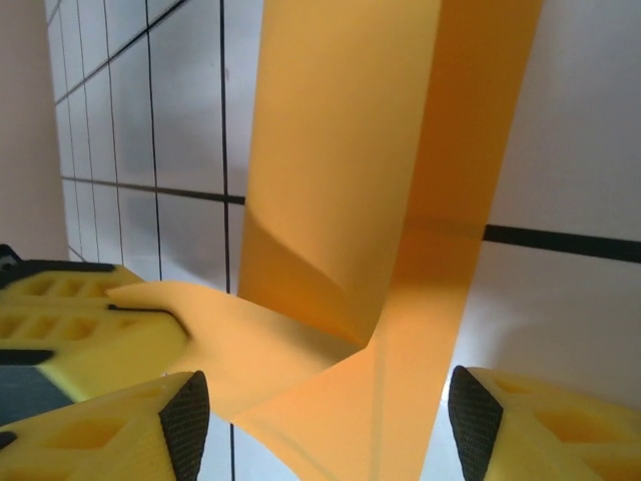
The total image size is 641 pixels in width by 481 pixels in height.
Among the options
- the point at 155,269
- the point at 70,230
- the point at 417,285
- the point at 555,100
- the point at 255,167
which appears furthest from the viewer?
the point at 70,230

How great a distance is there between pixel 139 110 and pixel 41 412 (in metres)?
0.21

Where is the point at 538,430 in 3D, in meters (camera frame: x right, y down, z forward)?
(0.035, 0.030, 0.063)

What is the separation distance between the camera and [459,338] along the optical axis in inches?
3.99

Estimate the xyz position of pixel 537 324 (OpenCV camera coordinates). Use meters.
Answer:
(0.048, 0.017, 0.086)

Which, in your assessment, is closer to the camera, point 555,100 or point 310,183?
point 555,100

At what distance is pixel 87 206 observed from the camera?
1.462 ft

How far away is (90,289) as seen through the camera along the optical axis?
144 mm

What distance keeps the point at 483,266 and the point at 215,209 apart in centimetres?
14.1

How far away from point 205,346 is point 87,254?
1.355 feet

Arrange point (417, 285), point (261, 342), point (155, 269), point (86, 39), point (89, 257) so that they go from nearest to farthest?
point (417, 285)
point (261, 342)
point (155, 269)
point (86, 39)
point (89, 257)

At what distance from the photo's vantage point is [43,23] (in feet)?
1.87

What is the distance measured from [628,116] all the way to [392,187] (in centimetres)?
5.5

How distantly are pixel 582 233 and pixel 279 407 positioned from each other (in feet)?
0.45

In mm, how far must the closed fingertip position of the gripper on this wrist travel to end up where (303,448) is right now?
85

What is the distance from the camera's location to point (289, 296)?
156 millimetres

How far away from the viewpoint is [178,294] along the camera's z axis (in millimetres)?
129

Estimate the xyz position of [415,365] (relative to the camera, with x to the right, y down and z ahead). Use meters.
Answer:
(0.027, 0.034, 0.113)

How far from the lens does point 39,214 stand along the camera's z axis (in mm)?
597

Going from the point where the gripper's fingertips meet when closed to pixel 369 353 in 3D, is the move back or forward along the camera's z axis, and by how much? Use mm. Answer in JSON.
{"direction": "forward", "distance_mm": 34}

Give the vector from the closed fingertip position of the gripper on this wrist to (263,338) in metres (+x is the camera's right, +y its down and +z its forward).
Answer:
(-0.020, -0.004, 0.035)

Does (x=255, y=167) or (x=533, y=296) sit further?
(x=255, y=167)

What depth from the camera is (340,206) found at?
0.13 metres

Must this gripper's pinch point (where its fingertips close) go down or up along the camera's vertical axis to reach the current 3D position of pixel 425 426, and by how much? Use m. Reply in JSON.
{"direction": "down", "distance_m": 0.018}

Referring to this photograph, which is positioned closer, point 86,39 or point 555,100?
point 555,100

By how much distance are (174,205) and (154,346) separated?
5.08 inches

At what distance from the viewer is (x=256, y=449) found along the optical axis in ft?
0.64
